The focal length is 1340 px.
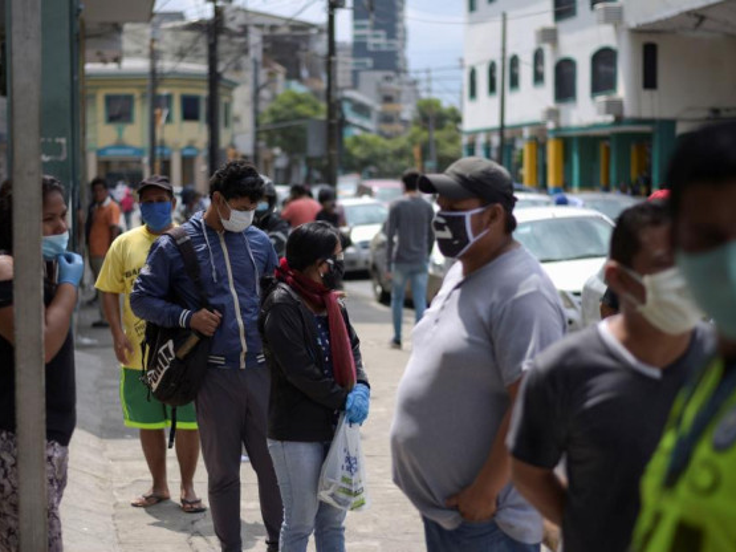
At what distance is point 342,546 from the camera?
553cm

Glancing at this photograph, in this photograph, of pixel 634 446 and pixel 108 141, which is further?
pixel 108 141

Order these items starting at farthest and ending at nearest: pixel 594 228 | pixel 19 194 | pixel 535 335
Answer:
pixel 594 228 → pixel 19 194 → pixel 535 335

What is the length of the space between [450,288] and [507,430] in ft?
1.62

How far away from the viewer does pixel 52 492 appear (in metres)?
4.62

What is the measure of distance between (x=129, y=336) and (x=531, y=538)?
4270 mm

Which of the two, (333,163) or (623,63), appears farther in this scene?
(623,63)

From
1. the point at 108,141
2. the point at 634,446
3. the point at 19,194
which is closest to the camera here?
the point at 634,446

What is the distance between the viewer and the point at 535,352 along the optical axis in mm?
3584

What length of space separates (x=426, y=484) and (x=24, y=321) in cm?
141

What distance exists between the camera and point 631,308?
2890mm

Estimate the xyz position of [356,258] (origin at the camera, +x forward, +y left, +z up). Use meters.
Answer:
(25.31, 0.23, 0.34)

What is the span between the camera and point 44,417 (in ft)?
14.3

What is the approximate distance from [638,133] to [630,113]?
3138 millimetres

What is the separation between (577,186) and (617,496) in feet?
151

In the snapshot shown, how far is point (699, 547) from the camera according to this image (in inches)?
76.4

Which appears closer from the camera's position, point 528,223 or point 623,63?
point 528,223

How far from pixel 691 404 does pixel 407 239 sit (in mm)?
12559

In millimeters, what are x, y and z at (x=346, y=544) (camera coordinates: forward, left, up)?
(7011, 111, -1408)

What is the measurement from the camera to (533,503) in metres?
2.99

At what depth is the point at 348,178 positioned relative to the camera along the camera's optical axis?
72.1 m

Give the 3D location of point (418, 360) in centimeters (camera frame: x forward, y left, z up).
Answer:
(381, -14, -24)

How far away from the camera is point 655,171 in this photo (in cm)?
4227
